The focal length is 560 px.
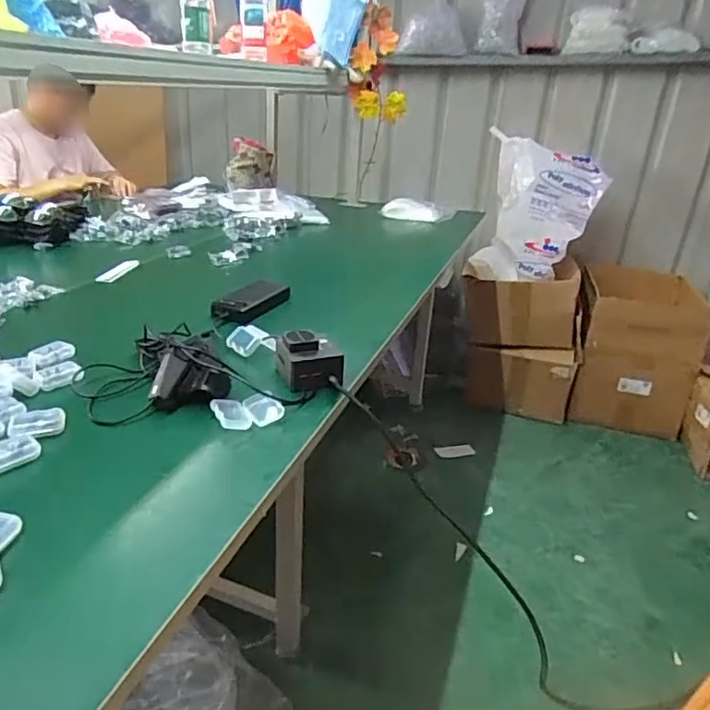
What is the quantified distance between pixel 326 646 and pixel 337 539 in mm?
276

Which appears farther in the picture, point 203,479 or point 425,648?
point 425,648

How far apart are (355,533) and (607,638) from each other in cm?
58.7

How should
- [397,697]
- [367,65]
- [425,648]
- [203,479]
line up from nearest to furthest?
[203,479]
[397,697]
[425,648]
[367,65]

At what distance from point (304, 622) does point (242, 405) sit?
2.476 feet

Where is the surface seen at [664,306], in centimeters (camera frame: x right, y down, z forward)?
(100.1, -16.0, 190.8)

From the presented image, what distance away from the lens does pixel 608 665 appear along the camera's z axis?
3.939 ft

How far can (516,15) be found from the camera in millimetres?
1866

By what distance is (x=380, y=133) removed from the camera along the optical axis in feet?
5.76

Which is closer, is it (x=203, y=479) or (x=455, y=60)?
(x=203, y=479)

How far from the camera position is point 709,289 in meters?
2.14

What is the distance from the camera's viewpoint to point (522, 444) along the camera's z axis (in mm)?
1908

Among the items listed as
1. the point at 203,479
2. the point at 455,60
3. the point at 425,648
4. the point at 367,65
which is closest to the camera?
the point at 203,479

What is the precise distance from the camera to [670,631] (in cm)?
129.0

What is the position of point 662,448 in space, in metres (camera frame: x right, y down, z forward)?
(0.988, 0.298, 1.916)

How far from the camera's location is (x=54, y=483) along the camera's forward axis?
1.748 feet

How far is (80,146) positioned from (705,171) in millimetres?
2160

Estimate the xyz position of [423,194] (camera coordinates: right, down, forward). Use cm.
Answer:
(24.7, -59.2, 206.3)

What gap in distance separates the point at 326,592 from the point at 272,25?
131.6cm

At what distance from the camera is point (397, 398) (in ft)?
6.84

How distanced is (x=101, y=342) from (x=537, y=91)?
1.72 metres

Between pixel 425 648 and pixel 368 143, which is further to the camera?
pixel 368 143

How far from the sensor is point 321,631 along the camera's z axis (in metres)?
1.21
